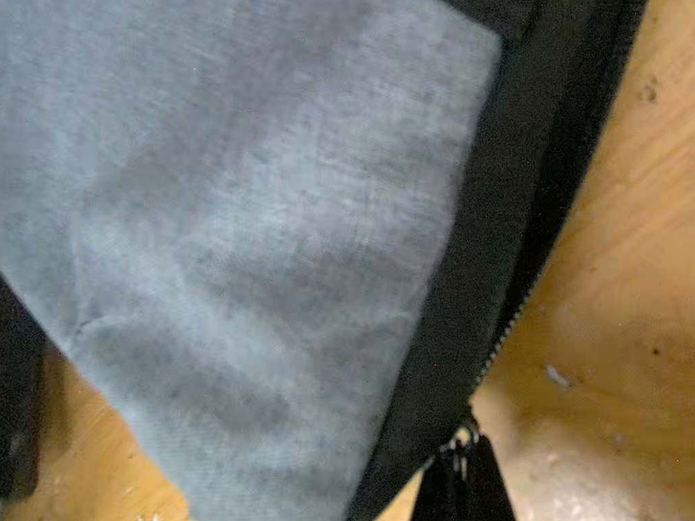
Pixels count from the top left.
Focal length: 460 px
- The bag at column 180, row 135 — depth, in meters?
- Close to 0.101 meters.
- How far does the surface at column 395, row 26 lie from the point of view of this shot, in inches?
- About 2.9 inches from the camera.
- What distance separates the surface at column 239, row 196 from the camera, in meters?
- Depth: 0.092 meters.
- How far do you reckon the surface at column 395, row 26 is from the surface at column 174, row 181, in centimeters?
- My estimate is 5.6 centimeters.
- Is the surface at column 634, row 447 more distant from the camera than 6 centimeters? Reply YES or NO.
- YES
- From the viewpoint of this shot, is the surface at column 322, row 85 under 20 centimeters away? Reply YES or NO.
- YES
